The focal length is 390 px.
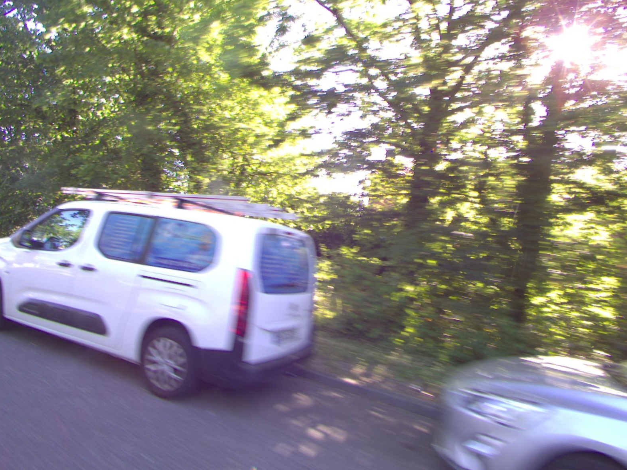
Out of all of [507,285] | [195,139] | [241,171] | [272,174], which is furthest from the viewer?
[272,174]

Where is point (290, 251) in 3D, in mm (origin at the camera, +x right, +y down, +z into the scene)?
(-248, 170, 4162)

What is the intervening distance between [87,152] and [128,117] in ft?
6.63

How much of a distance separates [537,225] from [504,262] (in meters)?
0.82

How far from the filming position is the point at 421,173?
710 cm

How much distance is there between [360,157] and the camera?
766cm

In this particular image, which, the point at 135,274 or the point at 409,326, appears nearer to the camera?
the point at 135,274

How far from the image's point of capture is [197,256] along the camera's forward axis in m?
3.74

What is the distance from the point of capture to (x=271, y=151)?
261 inches

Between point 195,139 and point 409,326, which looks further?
point 195,139

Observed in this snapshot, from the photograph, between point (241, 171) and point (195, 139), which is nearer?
point (195, 139)

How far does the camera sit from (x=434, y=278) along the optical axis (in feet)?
21.1

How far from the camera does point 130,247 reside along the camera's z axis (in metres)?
4.09

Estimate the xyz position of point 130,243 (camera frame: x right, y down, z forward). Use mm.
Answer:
(-1903, 82, 4100)

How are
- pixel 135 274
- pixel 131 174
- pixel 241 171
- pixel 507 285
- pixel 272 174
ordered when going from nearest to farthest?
1. pixel 135 274
2. pixel 507 285
3. pixel 131 174
4. pixel 241 171
5. pixel 272 174

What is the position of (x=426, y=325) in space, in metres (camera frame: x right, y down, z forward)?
(2.08, 1.59, 7.24)

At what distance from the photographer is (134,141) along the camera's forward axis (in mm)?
8574

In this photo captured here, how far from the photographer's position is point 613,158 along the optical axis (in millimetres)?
4113

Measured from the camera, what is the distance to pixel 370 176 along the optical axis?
299 inches

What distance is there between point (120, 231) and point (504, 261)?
5.12 m

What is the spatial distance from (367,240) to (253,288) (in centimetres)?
384

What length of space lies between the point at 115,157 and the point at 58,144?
3.40 metres

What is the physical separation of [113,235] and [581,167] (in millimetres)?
5568
